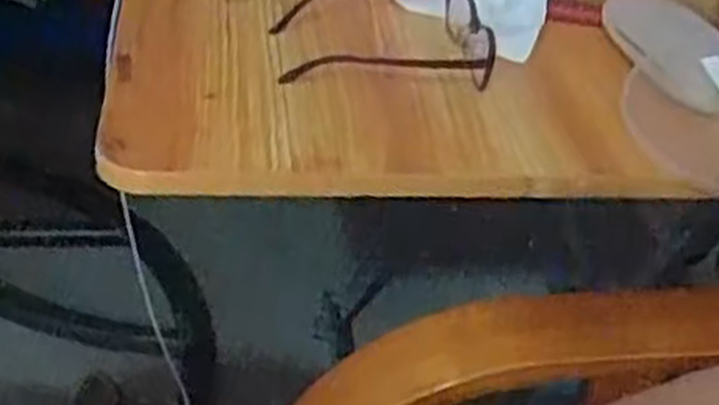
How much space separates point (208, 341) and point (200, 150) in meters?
1.018

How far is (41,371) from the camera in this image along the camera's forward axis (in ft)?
4.991

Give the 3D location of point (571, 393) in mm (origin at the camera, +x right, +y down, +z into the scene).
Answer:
(134, 120, 650)

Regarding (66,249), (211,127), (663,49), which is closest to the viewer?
(211,127)

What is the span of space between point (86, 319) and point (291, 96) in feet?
3.174

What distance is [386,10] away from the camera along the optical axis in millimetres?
802

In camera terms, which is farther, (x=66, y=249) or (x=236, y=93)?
(x=66, y=249)

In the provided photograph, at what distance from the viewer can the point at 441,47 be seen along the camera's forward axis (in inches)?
31.14

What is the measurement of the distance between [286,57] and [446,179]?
0.584 feet

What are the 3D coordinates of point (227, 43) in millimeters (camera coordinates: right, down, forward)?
(-94, -114, 734)

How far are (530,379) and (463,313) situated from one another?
2.52 inches

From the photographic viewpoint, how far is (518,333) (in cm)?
66.2

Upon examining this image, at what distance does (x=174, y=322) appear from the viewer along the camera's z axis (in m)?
1.566

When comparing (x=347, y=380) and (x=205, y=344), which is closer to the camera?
(x=347, y=380)

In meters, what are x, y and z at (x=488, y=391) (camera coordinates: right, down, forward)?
(0.080, 0.117, 0.636)

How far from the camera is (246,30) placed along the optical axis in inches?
30.13

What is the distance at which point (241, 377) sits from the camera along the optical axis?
163.4 centimetres

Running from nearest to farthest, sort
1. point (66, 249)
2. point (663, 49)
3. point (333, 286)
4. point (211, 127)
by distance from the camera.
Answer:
point (211, 127) < point (663, 49) < point (333, 286) < point (66, 249)

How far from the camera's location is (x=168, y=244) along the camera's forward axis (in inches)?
58.31

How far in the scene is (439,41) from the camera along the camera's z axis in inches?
31.31

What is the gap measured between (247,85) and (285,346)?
3.108 feet

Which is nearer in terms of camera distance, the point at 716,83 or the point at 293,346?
the point at 716,83

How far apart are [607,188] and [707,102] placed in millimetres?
123
